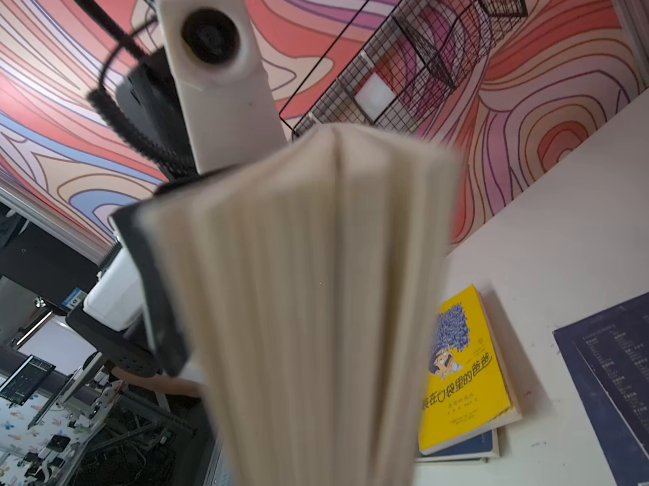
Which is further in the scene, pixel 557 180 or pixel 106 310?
pixel 557 180

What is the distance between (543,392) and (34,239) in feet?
3.354

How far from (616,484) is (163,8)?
0.461 metres

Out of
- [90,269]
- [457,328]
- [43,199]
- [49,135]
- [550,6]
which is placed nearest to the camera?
[457,328]

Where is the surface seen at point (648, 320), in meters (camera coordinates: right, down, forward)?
(0.347, 0.077, 0.324)

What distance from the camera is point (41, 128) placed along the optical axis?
26.05 inches

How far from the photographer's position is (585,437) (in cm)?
32.4

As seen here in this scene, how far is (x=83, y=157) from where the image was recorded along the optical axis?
68.3 centimetres

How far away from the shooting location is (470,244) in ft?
2.129

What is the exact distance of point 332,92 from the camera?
23.26 inches

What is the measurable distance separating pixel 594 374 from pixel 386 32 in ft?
1.768

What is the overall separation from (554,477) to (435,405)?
0.509 ft

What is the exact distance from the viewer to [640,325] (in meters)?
0.328

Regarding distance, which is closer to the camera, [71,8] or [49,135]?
[71,8]

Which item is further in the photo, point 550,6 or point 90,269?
point 90,269

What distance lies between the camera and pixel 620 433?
0.296 m

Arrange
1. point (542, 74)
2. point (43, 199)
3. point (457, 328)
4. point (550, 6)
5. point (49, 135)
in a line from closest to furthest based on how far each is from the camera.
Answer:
point (457, 328) < point (550, 6) < point (542, 74) < point (49, 135) < point (43, 199)

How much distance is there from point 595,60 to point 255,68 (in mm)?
721

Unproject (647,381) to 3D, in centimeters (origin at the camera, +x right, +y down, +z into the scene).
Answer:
(31.3, 12.6, 29.3)

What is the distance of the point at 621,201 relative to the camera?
453 mm

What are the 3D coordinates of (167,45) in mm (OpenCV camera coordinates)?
(-62, -74, 141)

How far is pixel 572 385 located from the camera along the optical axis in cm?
36.3

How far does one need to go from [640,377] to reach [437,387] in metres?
0.236
